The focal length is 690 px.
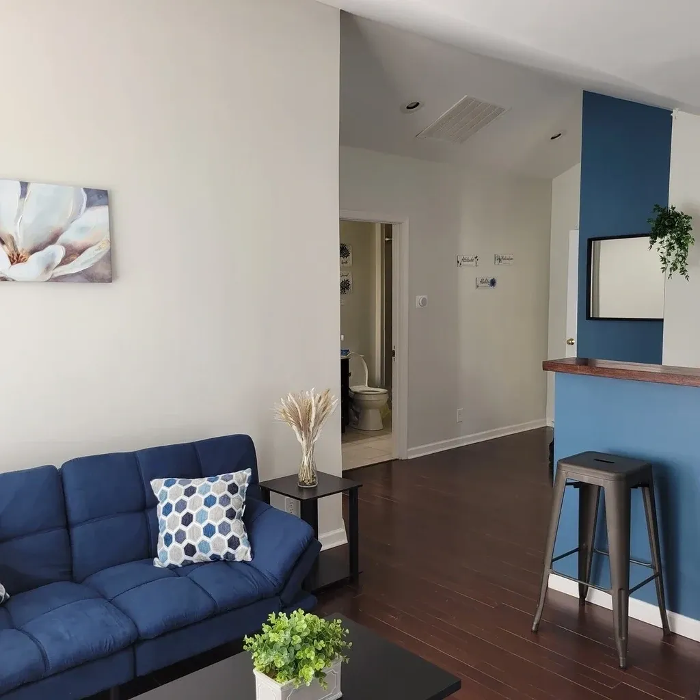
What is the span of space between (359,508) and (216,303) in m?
1.96

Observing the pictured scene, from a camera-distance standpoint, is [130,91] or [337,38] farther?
[337,38]

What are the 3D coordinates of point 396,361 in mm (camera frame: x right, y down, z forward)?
(398, 103, 5926)

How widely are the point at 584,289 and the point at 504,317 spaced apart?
1090 millimetres

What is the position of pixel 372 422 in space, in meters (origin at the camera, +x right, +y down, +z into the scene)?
(0.23, 0.75, 7.16)

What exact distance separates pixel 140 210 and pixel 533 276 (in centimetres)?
479

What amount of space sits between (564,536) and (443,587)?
0.65 metres

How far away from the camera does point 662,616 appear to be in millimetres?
2904

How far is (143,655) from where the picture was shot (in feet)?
7.67

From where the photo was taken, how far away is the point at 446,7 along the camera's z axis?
304 cm

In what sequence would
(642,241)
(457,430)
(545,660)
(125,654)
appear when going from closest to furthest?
1. (125,654)
2. (545,660)
3. (642,241)
4. (457,430)

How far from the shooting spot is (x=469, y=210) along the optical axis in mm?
6301

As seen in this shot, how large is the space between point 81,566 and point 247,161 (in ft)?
6.61

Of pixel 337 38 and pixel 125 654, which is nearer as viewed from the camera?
pixel 125 654

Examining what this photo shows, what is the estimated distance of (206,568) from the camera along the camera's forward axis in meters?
2.72

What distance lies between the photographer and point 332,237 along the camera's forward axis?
381 cm

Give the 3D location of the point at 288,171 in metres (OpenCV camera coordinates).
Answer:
(-0.32, -0.94, 3.59)

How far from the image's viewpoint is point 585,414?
3250mm

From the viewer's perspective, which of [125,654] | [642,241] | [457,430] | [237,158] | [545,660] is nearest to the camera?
[125,654]

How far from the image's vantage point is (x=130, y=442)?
10.3 ft

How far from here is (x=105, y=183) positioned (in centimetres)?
299

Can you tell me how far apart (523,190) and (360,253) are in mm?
2017
